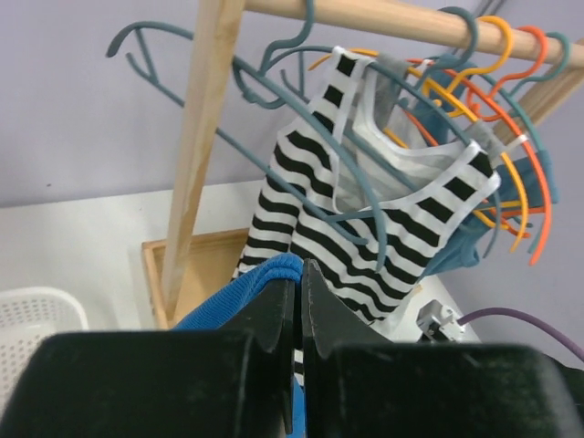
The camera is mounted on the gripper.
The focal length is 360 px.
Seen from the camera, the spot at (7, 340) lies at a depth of 53.9 centimeters.
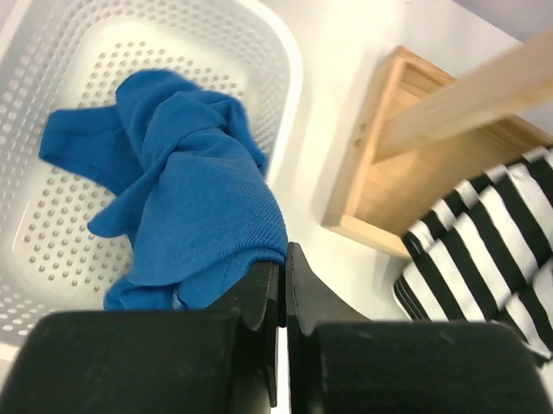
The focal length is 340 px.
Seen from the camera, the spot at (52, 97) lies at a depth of 33.0 centimeters.
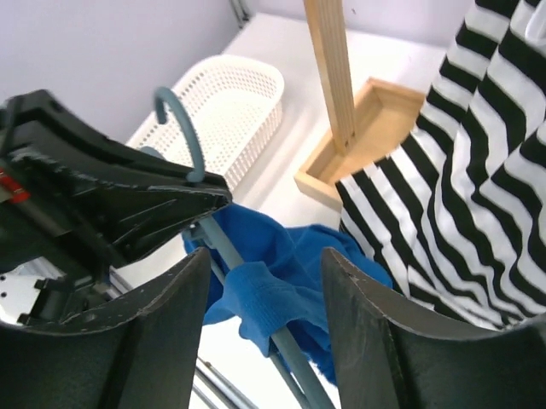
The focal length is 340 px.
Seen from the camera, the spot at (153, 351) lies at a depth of 7.8 centimeters.
